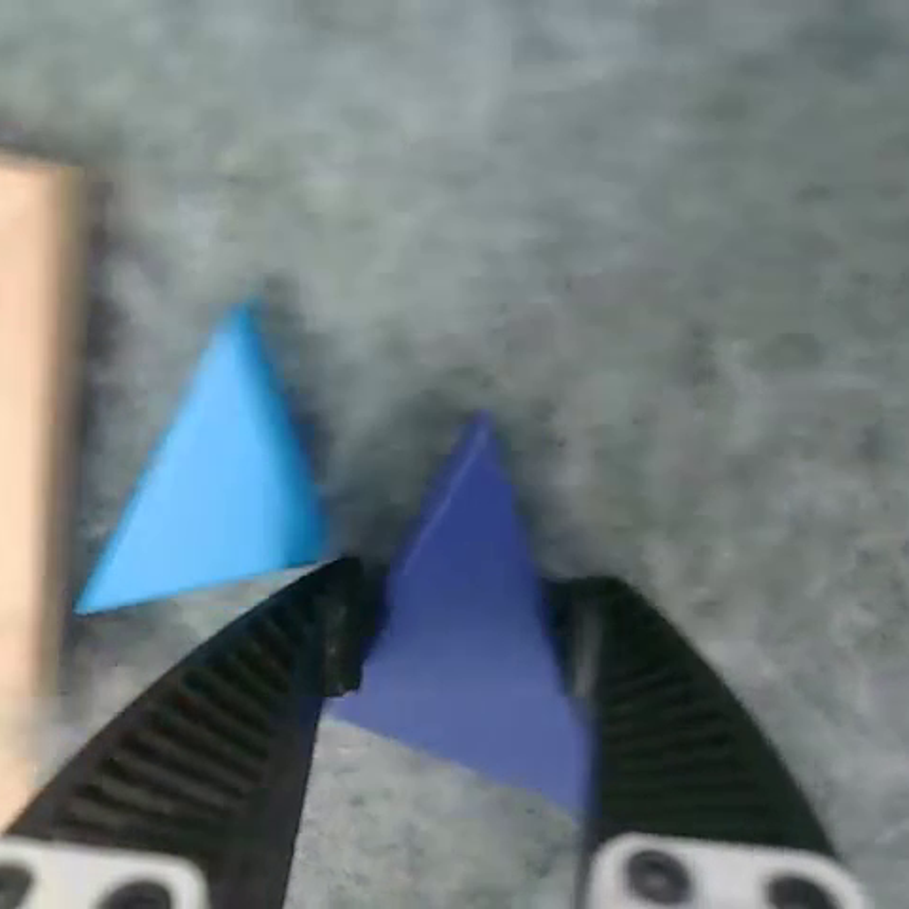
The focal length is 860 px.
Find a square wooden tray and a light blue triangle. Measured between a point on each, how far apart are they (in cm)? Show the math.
Square wooden tray: at (29, 379), depth ≈ 9.8 cm
Light blue triangle: at (214, 500), depth ≈ 10.6 cm
Difference in the image plane ≈ 2.4 cm
Depth difference = 10.6 − 9.8 = 0.8 cm
Distance = √(difference in the image plane² + depth difference²) = √(2.4² + 0.8²) = 2.5 cm
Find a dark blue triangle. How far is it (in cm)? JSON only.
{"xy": [468, 654], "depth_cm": 11.4}
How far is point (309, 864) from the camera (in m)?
0.142
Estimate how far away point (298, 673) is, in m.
0.100
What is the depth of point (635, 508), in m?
0.113
